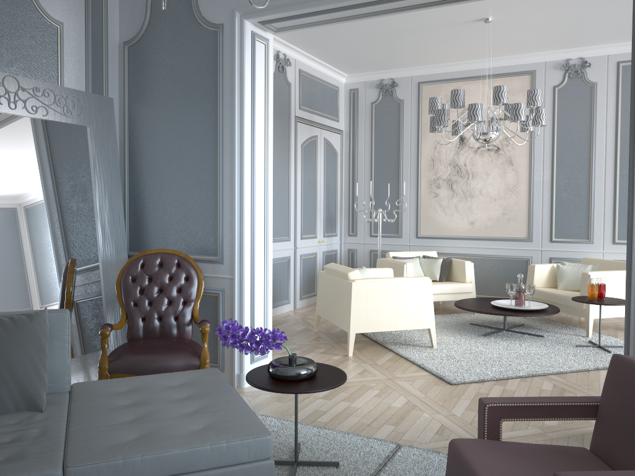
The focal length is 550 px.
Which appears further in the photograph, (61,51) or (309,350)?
(309,350)

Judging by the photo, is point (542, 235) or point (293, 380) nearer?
point (293, 380)

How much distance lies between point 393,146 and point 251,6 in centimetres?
370

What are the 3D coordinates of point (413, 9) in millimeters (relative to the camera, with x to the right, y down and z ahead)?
(525, -1199, 3011)

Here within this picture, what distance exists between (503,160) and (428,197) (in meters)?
0.93

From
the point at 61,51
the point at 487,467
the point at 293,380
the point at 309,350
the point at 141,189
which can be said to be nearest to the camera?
the point at 487,467

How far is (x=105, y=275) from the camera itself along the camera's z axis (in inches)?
134

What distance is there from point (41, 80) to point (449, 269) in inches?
168

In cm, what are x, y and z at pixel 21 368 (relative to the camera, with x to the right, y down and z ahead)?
(-102, 48, 189)

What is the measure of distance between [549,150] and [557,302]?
176 cm

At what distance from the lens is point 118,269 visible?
3487 mm

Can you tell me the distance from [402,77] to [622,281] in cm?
332

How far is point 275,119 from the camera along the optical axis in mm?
5490

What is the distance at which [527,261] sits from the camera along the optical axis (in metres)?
5.97

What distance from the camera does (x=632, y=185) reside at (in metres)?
2.41

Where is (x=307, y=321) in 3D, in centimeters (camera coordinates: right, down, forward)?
(-9, 89, 525)

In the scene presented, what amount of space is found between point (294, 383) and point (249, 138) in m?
1.66

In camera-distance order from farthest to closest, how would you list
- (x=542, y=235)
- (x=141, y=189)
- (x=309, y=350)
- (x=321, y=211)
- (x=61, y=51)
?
(x=321, y=211) → (x=542, y=235) → (x=309, y=350) → (x=141, y=189) → (x=61, y=51)

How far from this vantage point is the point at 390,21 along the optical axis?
4.87m

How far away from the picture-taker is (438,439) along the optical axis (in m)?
2.57

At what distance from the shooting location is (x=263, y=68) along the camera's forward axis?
11.2 feet

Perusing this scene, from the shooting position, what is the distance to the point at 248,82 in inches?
129

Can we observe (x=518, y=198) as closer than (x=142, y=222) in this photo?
No
